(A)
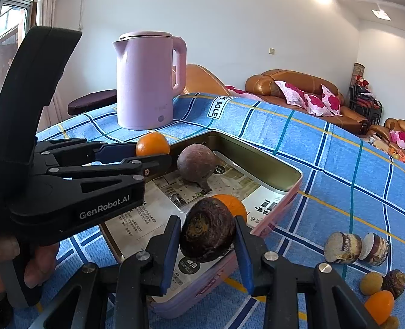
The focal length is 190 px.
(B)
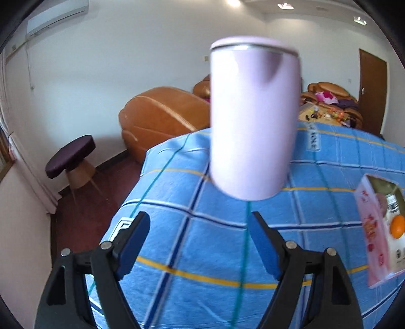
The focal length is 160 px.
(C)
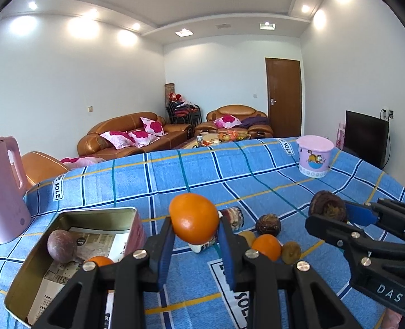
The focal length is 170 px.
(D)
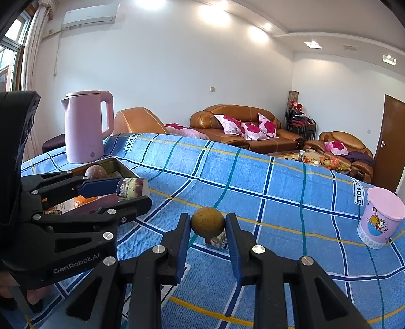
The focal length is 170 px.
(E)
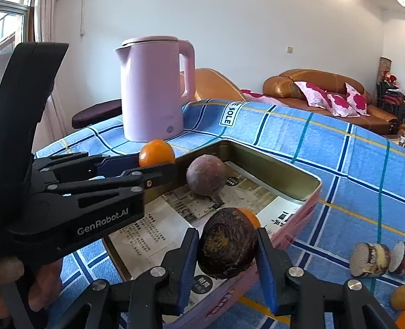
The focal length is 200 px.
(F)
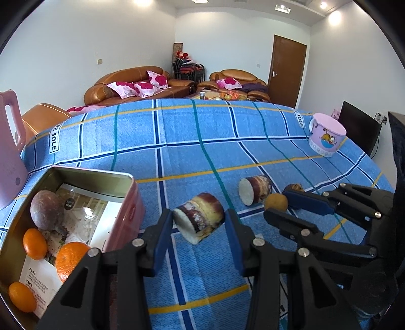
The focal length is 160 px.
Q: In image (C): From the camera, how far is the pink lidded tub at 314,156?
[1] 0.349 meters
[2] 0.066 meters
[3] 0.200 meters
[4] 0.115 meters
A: 1
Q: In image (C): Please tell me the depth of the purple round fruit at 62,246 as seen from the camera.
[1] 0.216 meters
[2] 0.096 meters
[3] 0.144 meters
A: 3
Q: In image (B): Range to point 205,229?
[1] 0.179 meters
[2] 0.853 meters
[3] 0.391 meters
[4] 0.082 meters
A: 1
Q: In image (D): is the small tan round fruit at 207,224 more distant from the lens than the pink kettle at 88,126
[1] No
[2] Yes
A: 1
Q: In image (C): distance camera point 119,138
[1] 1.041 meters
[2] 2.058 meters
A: 2
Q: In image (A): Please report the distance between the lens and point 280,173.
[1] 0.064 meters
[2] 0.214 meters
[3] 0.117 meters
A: 2
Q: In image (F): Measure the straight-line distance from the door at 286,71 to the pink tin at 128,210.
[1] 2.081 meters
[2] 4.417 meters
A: 2
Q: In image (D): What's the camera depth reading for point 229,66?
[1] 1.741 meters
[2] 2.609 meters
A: 2
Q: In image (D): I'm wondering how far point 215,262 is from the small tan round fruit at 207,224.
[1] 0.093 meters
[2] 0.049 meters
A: 1
